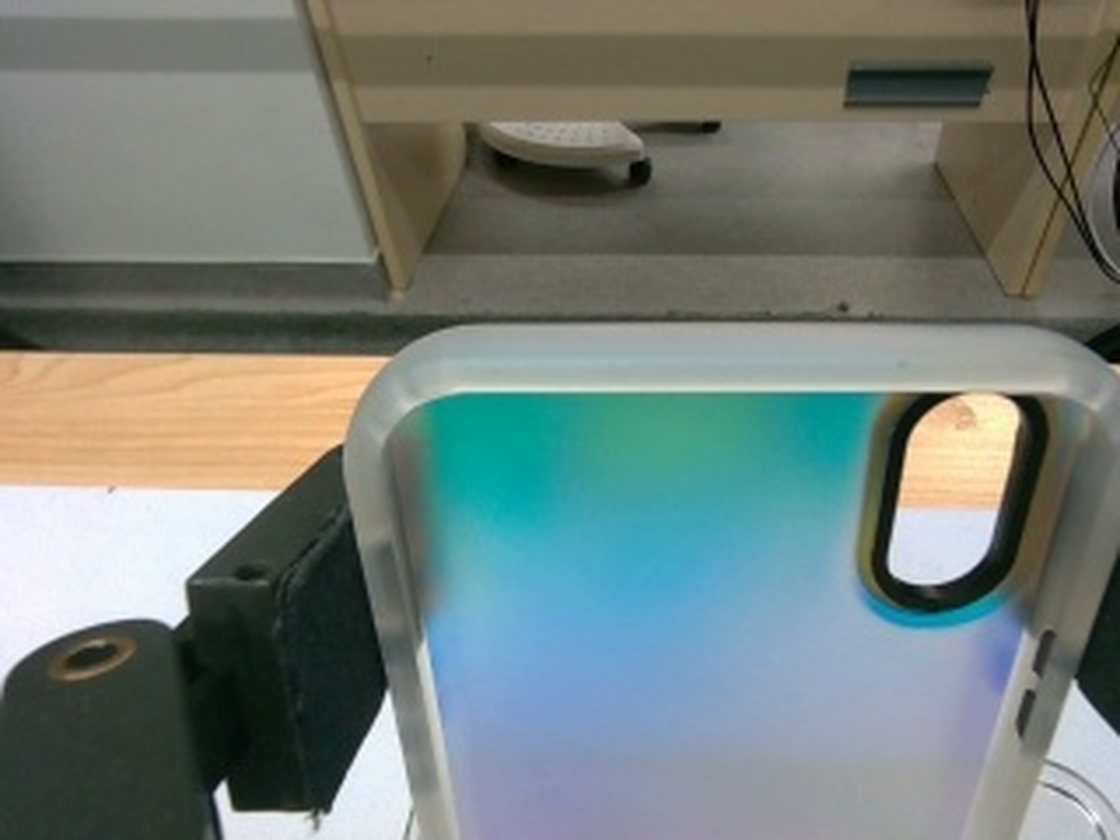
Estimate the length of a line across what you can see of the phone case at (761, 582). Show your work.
True size ≈ 7.0 cm
Opposite edges: (369, 582), (1104, 582)
Size in pixels = 1104 - 369 = 735 px
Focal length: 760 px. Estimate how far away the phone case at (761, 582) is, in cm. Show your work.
Distance from the camera = focal length × true size / size in pixels = 760 × 7.0 / 735 = 7.2 cm
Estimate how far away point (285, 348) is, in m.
1.353
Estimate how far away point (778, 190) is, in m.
1.735
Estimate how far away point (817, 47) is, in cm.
112.4
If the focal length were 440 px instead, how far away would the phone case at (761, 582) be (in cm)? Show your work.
Distance from the camera = focal length × true size / size in pixels = 440 × 7.0 / 735 = 4.2 cm
